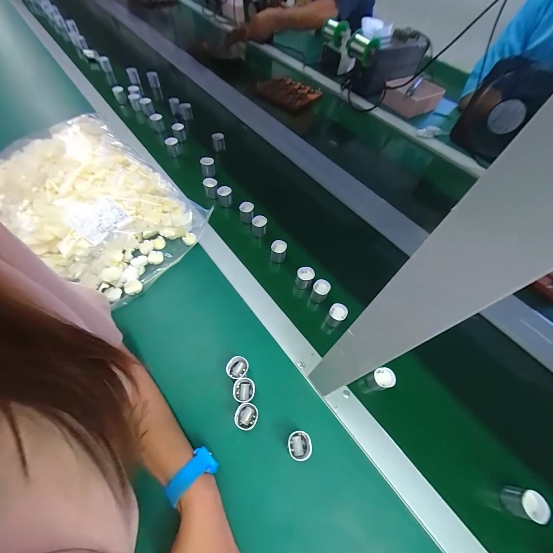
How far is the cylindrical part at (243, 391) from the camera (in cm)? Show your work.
Endpoints: (244, 377), (244, 403)
Real size ≈ 3.6 cm
Size in pixels = 403 − 377 = 26 px
Focal length ≈ 250 px
Depth = focal length × real size ÷ size in pixels = 250 × 3.6 ÷ 26 = 34.6 cm
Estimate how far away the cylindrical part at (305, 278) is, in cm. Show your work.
Endpoints: (304, 266), (304, 289)
Real size ≈ 4.3 cm
Size in pixels = 289 − 266 = 23 px
Depth = focal length × real size ÷ size in pixels = 250 × 4.3 ÷ 23 = 46.7 cm
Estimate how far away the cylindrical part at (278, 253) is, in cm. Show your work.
Endpoints: (279, 239), (279, 263)
Real size ≈ 4.8 cm
Size in pixels = 263 − 239 = 24 px
Depth = focal length × real size ÷ size in pixels = 250 × 4.8 ÷ 24 = 50.0 cm
